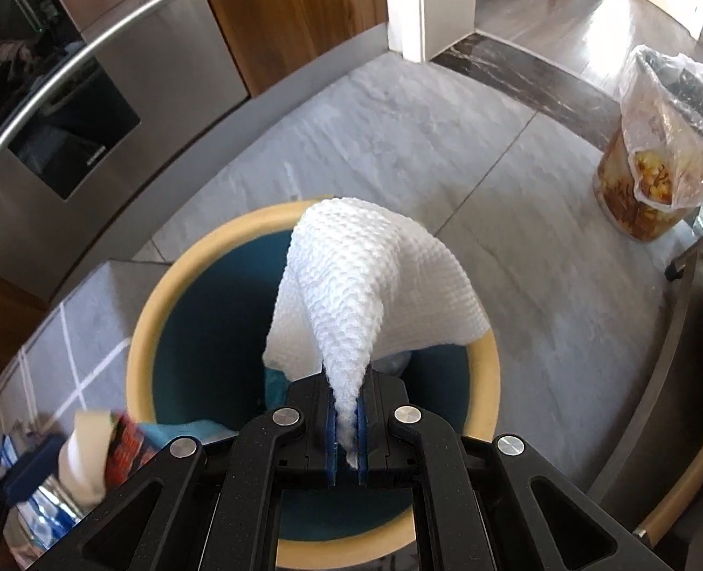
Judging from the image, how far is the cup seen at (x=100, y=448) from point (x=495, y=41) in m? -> 1.156
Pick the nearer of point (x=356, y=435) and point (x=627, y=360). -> point (x=356, y=435)
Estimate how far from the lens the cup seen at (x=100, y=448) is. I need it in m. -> 0.093
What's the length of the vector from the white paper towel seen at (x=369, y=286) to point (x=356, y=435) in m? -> 0.047
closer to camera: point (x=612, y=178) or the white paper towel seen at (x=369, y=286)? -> white paper towel seen at (x=369, y=286)
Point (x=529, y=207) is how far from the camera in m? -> 0.514
